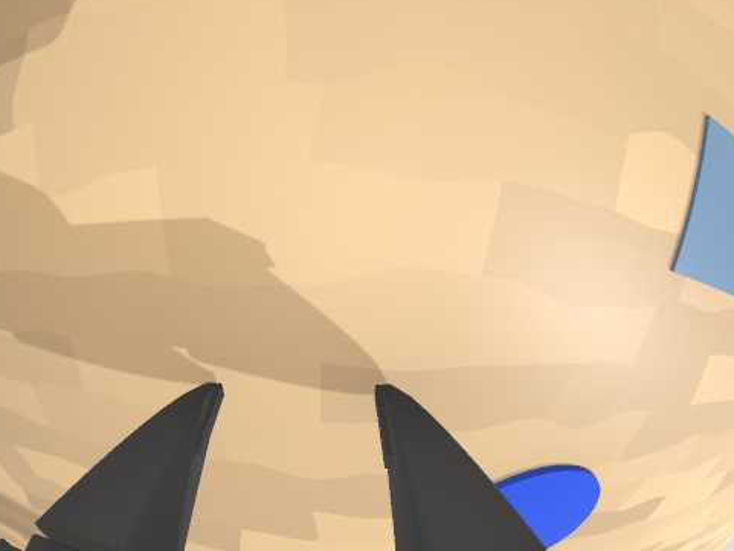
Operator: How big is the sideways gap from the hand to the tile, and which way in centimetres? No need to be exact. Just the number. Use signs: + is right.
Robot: 15
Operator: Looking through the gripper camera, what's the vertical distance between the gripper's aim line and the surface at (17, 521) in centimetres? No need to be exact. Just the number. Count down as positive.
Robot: 19
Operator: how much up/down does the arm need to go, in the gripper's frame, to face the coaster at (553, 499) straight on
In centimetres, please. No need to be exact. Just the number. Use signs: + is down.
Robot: 7
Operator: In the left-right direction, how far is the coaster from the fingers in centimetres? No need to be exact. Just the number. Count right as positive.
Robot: 12
